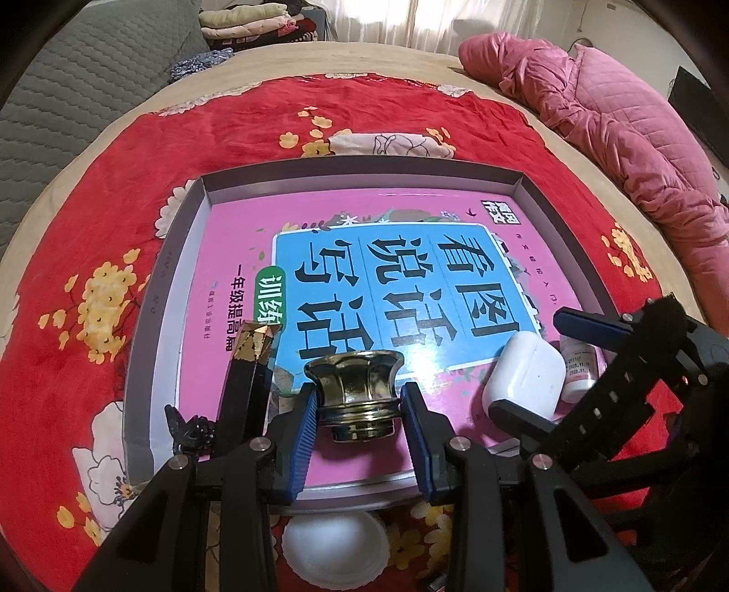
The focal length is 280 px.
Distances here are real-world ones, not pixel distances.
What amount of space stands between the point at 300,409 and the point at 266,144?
0.272m

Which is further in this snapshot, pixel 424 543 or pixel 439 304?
pixel 439 304

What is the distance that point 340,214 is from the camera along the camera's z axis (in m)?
0.200

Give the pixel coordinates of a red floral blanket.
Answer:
[91, 205]

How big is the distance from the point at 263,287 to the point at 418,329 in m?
0.096

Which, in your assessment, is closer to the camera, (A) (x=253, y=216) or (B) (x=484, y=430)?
(B) (x=484, y=430)

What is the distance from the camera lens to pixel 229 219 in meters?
0.191

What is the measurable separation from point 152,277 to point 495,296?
216 mm

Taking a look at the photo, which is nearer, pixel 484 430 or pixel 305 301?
pixel 484 430

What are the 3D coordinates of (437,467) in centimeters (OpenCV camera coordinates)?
(2.1, 4.2, 6.9)

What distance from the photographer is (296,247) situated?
0.594 ft

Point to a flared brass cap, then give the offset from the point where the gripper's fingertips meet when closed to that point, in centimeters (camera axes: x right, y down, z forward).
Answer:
(356, 373), offset (-0.2, -1.3, -2.2)

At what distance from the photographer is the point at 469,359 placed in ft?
0.488

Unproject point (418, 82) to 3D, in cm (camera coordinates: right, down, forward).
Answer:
(12.1, -49.9, 42.6)

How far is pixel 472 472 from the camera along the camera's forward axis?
2.46 inches

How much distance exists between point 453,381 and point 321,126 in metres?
0.302

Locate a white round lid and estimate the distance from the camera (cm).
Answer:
[335, 547], 10.0 cm

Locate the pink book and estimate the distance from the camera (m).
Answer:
(237,254), 0.175 m

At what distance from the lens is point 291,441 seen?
7.9 centimetres

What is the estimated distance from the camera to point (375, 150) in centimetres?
24.5

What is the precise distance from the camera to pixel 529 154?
0.309 m

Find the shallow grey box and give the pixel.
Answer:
[136, 345]

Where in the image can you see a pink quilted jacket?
(614,119)
